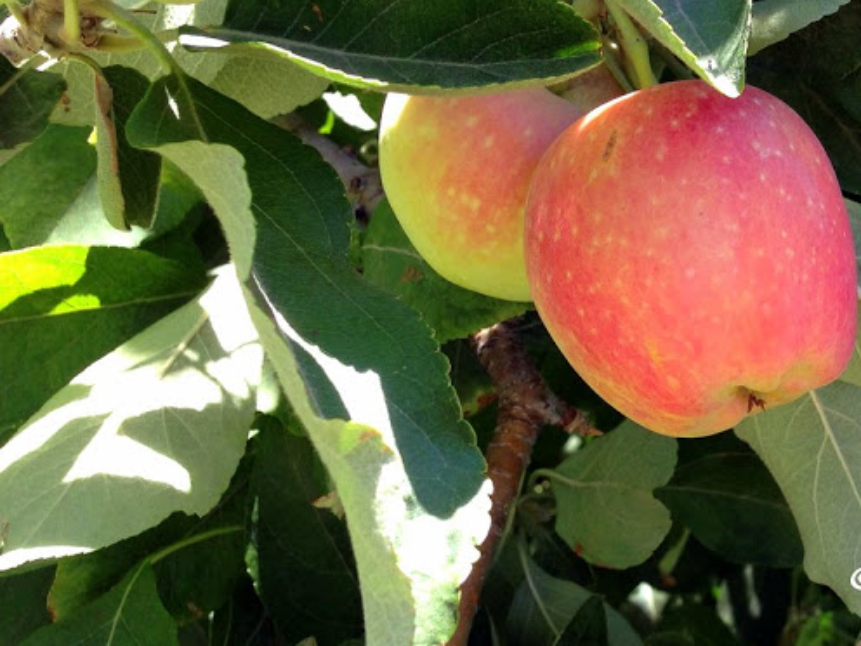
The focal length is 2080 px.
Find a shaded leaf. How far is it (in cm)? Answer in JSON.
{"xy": [403, 19], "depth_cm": 40.1}
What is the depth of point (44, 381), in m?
0.46
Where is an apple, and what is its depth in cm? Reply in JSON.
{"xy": [691, 256], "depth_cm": 38.2}
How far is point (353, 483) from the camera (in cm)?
34.2
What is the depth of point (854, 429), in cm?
47.2
